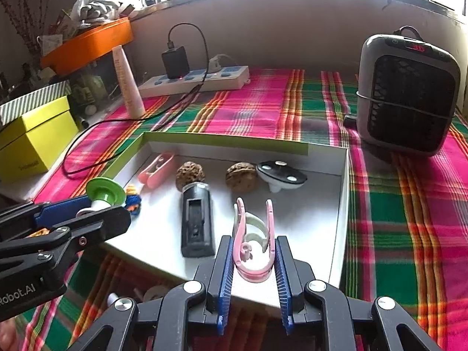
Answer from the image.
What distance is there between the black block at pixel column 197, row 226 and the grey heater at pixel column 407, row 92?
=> 23.5cm.
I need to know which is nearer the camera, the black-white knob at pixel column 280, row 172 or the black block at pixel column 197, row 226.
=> The black block.
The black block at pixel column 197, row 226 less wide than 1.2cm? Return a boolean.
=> False
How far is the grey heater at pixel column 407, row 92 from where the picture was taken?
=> 17.7cm.
